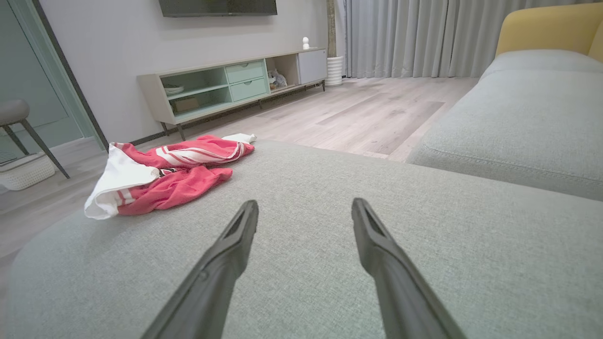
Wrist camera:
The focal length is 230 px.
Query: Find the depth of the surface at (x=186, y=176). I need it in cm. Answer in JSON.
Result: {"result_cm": 34.8}
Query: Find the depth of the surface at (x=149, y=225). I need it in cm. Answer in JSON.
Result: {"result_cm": 28.9}
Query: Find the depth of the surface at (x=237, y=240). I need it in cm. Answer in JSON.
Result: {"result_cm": 8.4}
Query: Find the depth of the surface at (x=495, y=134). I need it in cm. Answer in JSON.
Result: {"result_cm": 44.8}
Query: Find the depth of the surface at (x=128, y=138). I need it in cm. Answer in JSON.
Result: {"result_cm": 185.6}
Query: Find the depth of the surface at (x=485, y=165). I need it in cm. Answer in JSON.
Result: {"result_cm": 41.7}
